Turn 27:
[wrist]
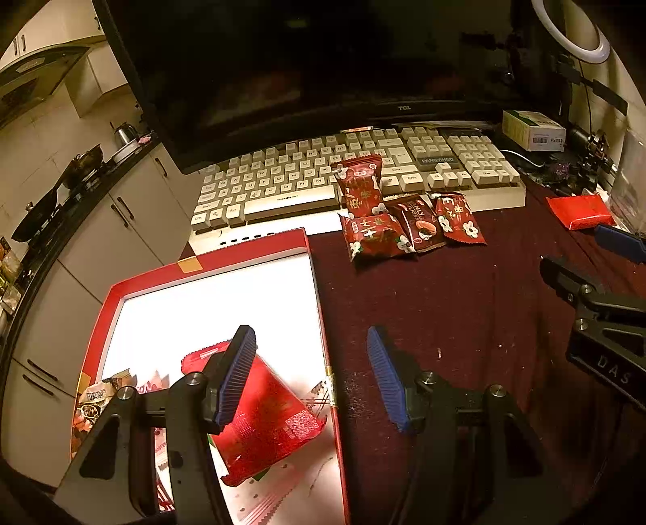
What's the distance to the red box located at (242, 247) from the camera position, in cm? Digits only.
22.6
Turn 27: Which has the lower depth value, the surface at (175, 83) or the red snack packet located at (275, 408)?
red snack packet located at (275, 408)
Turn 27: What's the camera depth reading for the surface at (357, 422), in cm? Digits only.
13.2
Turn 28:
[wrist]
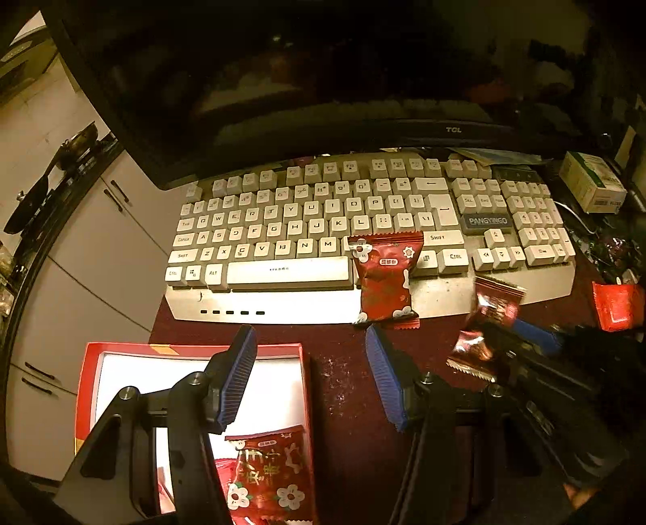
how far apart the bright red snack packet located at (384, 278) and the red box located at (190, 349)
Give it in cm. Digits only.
15.6
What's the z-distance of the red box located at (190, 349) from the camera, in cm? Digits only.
17.2
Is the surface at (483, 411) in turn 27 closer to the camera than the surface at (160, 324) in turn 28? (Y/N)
Y
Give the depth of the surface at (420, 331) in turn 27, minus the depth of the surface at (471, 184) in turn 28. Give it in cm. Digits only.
-3.5
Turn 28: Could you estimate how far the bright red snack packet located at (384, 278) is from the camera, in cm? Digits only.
16.2
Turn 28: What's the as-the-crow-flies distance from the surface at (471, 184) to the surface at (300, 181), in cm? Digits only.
17.0
